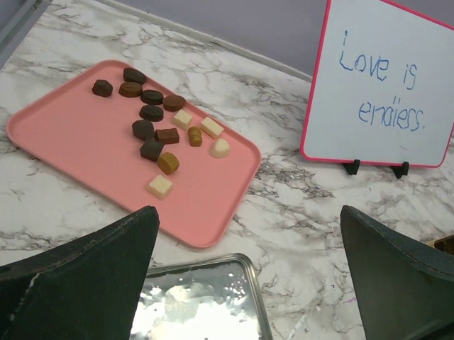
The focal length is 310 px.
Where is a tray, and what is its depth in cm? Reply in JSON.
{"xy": [66, 149], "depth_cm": 39.9}
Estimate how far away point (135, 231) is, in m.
0.121
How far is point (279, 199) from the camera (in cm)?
51.1
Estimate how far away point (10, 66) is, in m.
0.431
